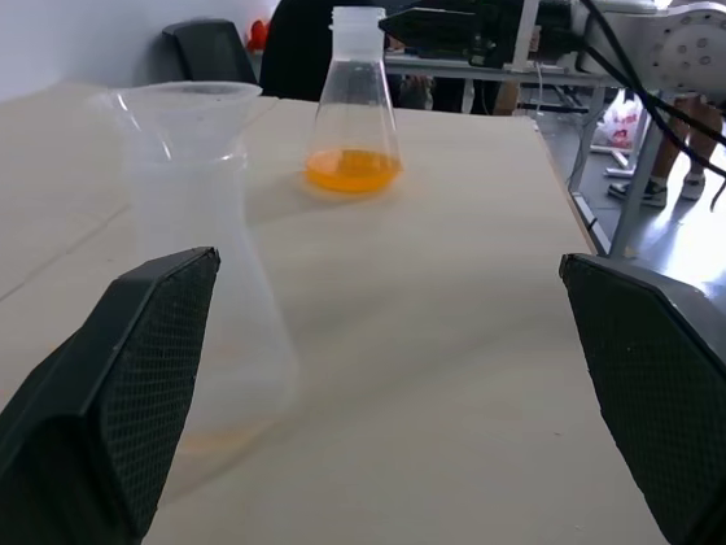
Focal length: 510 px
Q: Looking at this photo, what's the depth of the bottle seen at (354, 149)?
Options: 11.1 inches | 16.9 inches | 7.3 inches | 4.8 inches
A: 16.9 inches
Q: I'd like the real length of the orange liquid seen at (337, 169), please.
Options: 5.3 inches | 3.3 inches | 13.6 inches | 8.5 inches
A: 3.3 inches
